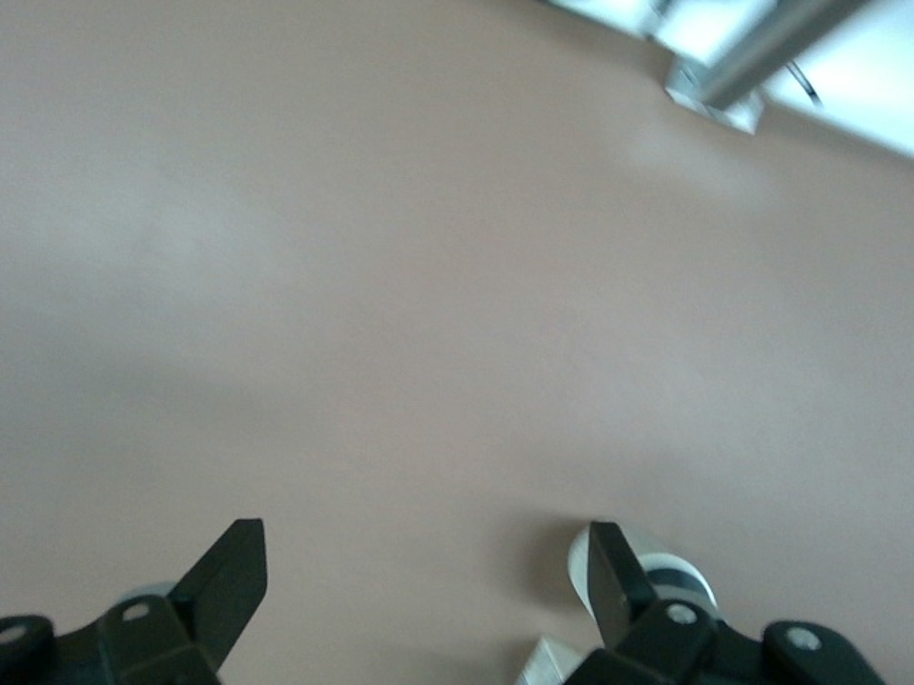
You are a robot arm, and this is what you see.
Q: How far ahead along the tool axis is the cup at 690,577 from the TCP? (in inches)
A: Looks like 8.7 inches.
Q: Should the end effector go left or right so it's aligned with the cup at 690,577?
A: Going by the photo, right.
Q: Does the hand have to go higher or lower in its camera image to point at the cup at 690,577?
A: In the picture, down.
